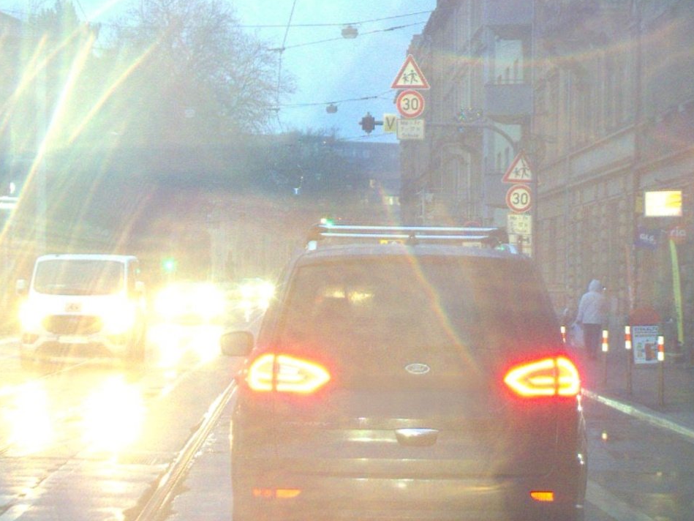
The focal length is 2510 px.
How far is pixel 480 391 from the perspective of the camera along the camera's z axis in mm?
11886

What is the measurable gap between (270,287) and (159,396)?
2.41 feet

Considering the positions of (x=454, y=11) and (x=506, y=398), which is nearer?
(x=506, y=398)

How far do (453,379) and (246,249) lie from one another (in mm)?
1158

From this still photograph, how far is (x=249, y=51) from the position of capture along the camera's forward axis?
5340cm

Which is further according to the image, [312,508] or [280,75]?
[280,75]

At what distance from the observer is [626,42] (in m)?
57.5

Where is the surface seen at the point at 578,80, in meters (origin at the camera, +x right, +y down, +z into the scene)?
(4.90, -3.78, 53.17)

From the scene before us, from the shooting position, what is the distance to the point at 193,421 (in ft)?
39.1

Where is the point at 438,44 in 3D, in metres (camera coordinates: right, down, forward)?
(1.95, -4.56, 53.29)

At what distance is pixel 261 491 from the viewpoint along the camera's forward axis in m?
11.9

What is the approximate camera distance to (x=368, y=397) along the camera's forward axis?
1199cm

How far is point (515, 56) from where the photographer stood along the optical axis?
53.3 m

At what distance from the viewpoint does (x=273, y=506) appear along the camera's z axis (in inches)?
468

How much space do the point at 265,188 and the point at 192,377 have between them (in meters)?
0.96

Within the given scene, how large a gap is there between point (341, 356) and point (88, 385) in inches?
47.4

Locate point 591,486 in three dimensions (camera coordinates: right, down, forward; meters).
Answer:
(1.17, 1.07, 11.92)

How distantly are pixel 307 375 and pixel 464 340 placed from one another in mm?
765

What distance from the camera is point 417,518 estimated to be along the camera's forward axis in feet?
38.8

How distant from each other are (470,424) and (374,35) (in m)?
41.9

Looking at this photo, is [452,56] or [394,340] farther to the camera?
[452,56]
